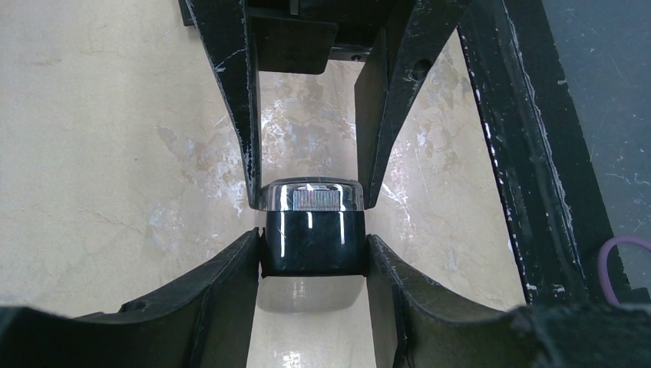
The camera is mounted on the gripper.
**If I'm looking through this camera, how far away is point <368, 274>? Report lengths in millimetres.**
I'd estimate 127 millimeters.

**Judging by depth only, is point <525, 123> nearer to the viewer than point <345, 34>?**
no

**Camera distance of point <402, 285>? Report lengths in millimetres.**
That's 88 millimeters.

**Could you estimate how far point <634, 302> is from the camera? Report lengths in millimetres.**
Point <634, 302> sits about 333 millimeters away.

